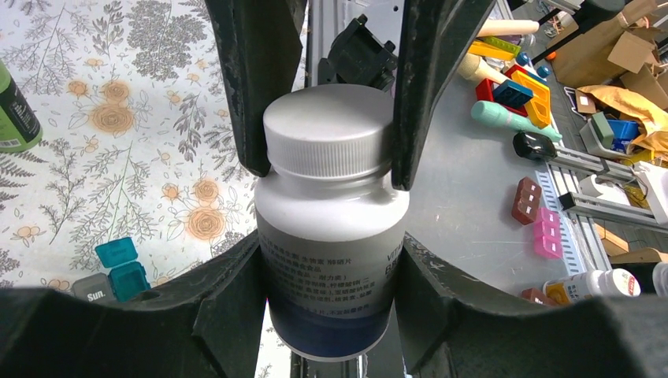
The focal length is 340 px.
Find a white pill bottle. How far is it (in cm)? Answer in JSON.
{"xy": [330, 206], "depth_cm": 9.1}
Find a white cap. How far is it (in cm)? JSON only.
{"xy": [328, 121], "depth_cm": 8.7}
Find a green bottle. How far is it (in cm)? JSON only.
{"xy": [20, 122], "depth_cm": 32.6}
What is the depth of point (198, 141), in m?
0.432
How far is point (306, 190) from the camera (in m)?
0.090
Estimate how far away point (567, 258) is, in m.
0.586
